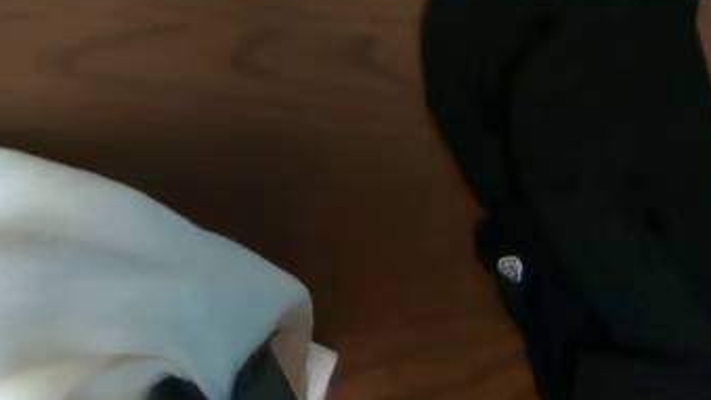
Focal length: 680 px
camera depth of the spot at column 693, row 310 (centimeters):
43.9
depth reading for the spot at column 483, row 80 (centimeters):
51.4
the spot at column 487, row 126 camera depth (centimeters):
50.3
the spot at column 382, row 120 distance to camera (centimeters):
50.9
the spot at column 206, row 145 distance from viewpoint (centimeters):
46.5
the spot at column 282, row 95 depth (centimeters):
49.7
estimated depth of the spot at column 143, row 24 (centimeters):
49.2
